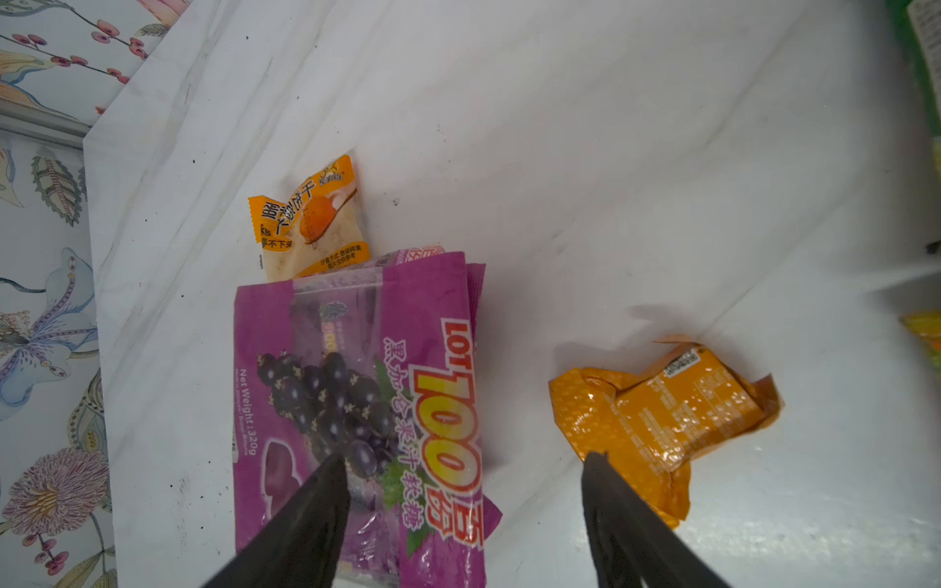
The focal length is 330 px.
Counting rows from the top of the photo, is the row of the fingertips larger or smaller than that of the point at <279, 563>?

smaller

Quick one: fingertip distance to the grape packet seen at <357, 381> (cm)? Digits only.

7.1

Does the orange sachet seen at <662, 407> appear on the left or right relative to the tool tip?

right

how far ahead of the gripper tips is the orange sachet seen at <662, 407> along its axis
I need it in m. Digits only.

0.038

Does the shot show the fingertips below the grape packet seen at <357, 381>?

yes

